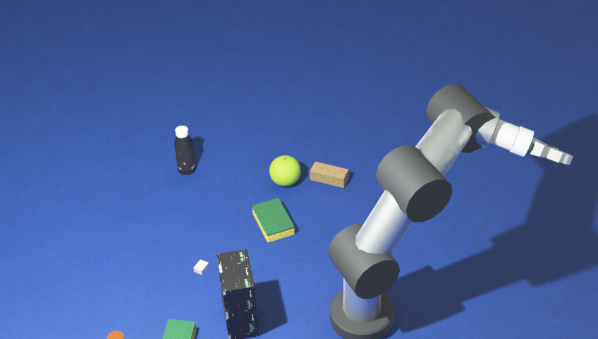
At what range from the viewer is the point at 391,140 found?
2443 millimetres

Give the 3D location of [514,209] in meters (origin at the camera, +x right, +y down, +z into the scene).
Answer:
(0.509, 0.094, 2.250)

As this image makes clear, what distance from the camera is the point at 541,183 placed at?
7.591 feet

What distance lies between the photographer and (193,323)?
1985mm

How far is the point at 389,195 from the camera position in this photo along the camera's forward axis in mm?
1812

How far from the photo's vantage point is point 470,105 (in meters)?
1.960

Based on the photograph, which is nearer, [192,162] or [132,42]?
[192,162]

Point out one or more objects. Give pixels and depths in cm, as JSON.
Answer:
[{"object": "box", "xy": [328, 174], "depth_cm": 230.8}]

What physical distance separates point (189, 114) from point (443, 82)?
0.702 meters

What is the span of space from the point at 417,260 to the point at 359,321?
246mm

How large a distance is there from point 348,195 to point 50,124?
0.830 meters

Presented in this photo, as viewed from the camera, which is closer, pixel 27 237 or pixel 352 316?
pixel 352 316

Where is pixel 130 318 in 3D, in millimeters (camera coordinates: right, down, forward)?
(-359, 319, 2034)

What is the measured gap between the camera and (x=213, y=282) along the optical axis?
2.103m

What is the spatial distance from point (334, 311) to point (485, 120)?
0.504 metres

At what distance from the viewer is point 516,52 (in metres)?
2.715

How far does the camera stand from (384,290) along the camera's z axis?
1895 mm
